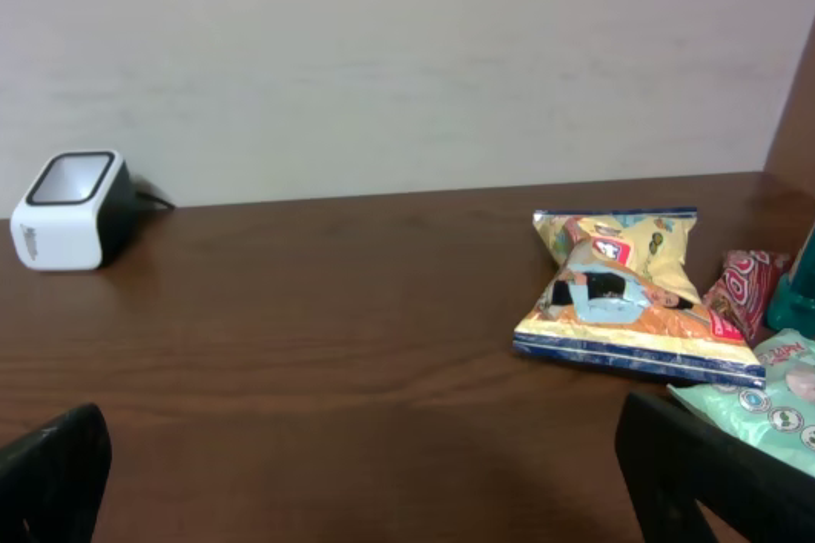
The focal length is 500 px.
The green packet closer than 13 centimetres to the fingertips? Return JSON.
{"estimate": false}
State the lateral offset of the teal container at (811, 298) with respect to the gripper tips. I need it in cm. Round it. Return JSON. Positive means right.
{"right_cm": 32}
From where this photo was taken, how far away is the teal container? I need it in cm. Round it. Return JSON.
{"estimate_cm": 34}
